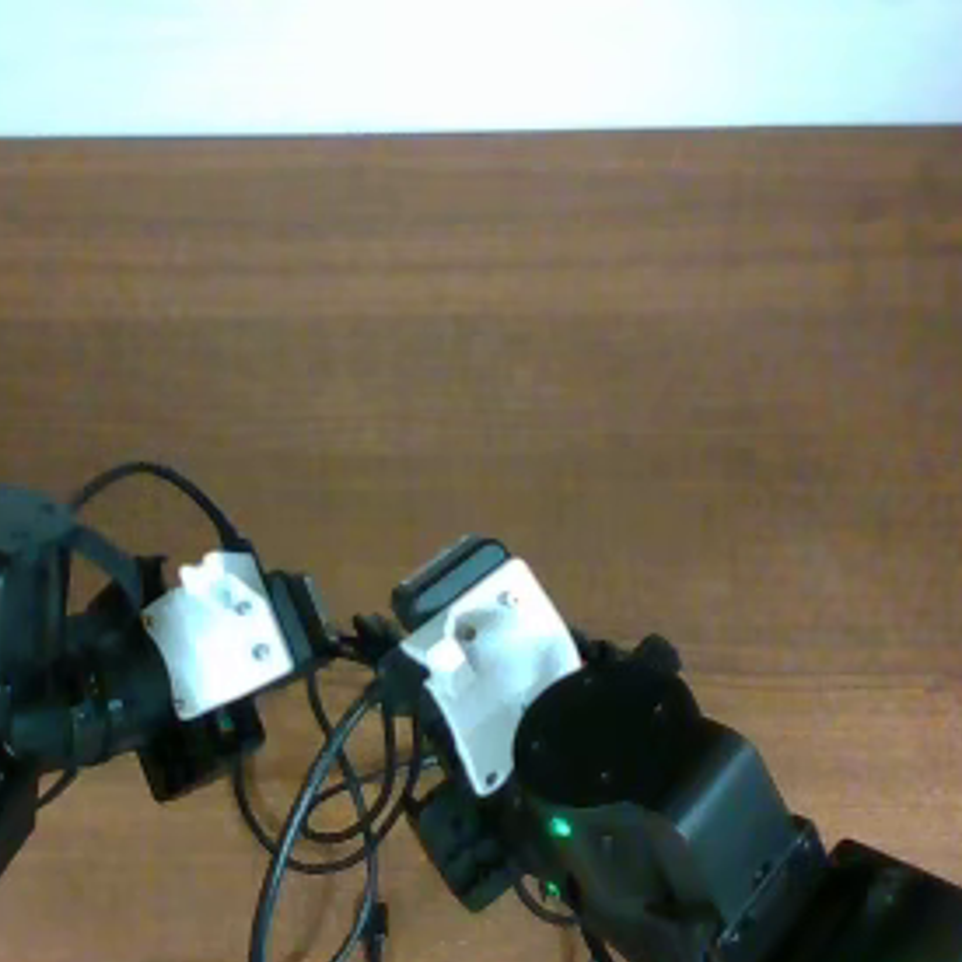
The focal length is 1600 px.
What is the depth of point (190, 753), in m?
0.70
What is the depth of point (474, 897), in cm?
60.2
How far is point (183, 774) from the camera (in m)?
0.70
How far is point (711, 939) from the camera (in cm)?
46.6
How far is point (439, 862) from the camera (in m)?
0.58
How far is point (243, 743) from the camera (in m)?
0.69
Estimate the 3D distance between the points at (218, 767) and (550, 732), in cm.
23.2
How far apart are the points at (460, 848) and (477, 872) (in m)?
0.02
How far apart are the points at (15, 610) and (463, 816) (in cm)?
18.6
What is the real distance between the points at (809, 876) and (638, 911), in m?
0.05
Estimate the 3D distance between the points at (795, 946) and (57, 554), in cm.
30.1
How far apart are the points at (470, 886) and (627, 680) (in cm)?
14.9
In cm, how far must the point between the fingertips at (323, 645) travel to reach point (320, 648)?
1.7
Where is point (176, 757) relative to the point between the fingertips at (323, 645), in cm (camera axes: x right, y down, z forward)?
-6.6, 4.9, -6.5
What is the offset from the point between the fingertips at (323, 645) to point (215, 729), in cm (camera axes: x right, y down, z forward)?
-4.7, 3.5, -8.8
